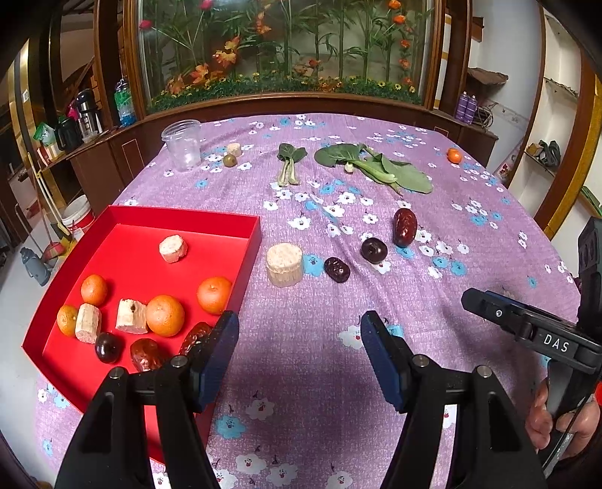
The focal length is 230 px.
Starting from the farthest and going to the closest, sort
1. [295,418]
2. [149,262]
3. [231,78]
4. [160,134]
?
[160,134], [231,78], [149,262], [295,418]

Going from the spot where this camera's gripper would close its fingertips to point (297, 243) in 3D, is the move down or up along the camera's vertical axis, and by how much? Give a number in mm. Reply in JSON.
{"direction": "up", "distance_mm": 46}

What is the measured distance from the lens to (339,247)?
24.6 centimetres

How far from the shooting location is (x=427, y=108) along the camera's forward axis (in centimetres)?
110.2

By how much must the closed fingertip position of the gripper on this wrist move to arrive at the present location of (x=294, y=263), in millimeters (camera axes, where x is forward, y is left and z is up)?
(67, 5, 27)

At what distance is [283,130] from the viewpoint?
0.510 metres

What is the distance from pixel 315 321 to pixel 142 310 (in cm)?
14.9

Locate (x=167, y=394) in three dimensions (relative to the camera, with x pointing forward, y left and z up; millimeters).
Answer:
(53, 41, -43)

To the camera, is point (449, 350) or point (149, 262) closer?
point (449, 350)

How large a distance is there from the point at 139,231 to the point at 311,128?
0.464 meters

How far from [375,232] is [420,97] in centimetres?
144.5

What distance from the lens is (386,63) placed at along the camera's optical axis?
0.973m

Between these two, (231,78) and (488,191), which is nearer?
(488,191)

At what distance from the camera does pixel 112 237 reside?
0.241m

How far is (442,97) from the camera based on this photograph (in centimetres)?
112.7

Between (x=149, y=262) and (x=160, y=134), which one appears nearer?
(x=149, y=262)

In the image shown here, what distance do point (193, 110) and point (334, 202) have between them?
120.6 centimetres

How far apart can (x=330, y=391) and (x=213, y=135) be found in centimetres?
57.4

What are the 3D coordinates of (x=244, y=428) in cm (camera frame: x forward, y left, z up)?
(12.7, 4.0, -12.5)

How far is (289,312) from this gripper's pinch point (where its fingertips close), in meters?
0.067

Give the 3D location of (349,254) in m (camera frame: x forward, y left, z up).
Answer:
(0.238, -0.052, -0.001)

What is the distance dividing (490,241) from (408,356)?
31.7cm

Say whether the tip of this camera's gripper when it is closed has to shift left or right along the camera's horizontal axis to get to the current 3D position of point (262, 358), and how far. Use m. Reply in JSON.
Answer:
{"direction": "left", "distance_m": 0.030}

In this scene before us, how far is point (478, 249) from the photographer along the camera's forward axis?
0.251 m

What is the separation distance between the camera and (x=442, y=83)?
1.046 metres

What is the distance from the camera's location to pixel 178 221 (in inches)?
9.61

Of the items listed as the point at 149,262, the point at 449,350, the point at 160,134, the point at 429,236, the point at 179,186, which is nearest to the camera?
the point at 449,350
